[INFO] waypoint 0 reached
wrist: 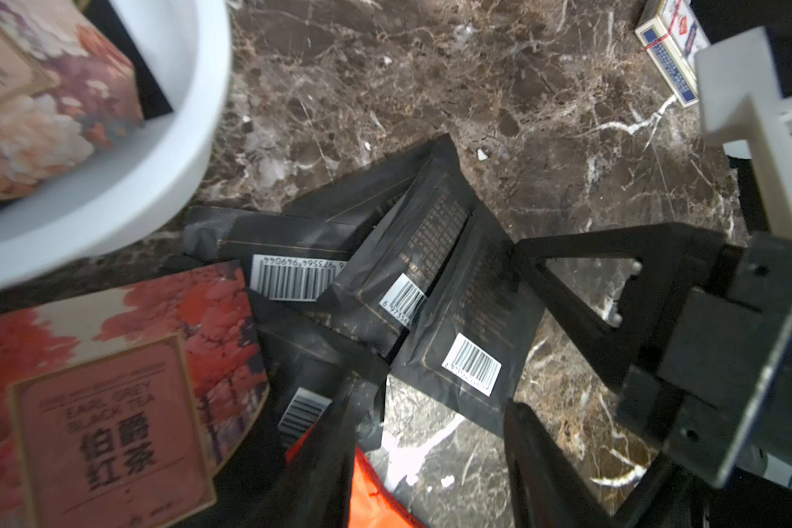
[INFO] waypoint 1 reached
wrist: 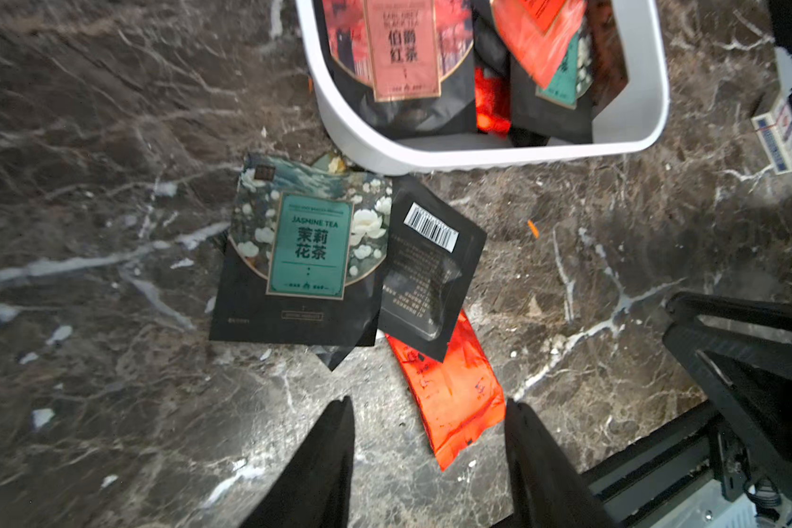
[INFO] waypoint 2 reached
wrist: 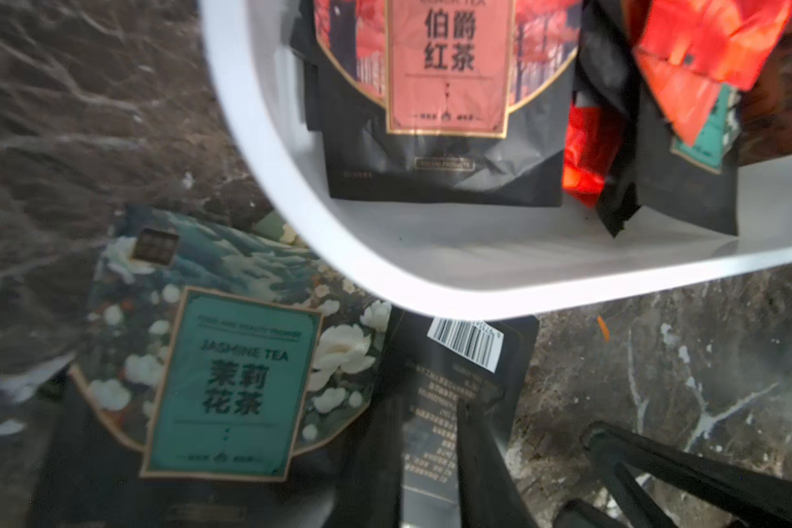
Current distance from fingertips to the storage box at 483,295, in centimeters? Roughly 5.2 cm.
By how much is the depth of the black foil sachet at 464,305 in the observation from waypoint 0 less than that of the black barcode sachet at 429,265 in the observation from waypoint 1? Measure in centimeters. 3.4 cm.
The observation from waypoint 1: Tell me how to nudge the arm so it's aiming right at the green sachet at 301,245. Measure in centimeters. Left 7.0 cm; up 1.1 cm.
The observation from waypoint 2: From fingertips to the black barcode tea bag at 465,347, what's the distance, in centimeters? Roughly 3.6 cm.
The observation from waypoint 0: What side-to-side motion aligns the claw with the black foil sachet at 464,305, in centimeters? Right 1.3 cm.
